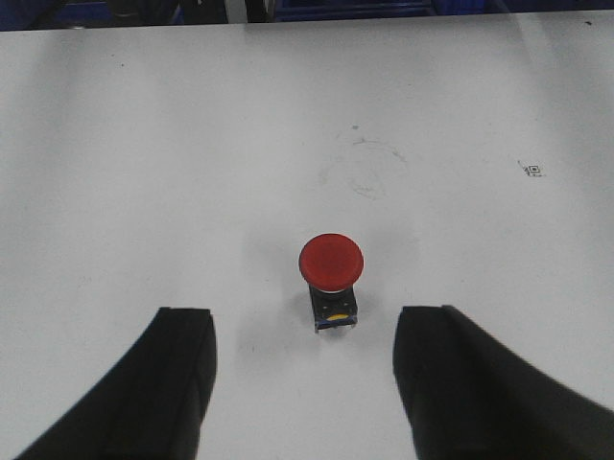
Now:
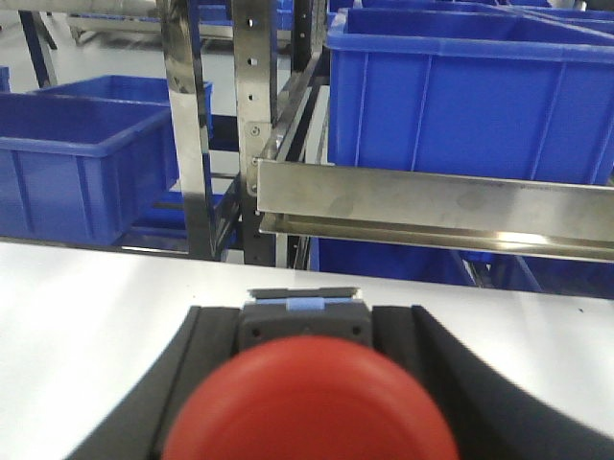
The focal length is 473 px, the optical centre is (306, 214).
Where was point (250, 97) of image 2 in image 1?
out of view
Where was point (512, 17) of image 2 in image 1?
out of view
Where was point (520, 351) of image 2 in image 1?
[519, 72]
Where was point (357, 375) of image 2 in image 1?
moved
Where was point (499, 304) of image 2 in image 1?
[493, 28]
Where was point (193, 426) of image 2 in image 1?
moved
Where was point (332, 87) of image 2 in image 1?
out of view
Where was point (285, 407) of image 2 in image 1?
moved
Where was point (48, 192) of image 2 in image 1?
out of view
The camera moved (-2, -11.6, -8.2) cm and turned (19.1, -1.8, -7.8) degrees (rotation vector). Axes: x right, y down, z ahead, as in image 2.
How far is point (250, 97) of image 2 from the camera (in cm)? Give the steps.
In image 1: out of view, so can't triangulate
Estimated depth ≈ 65.1 cm
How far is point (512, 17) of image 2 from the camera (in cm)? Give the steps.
In image 1: out of view, so can't triangulate
Estimated depth ≈ 88.3 cm
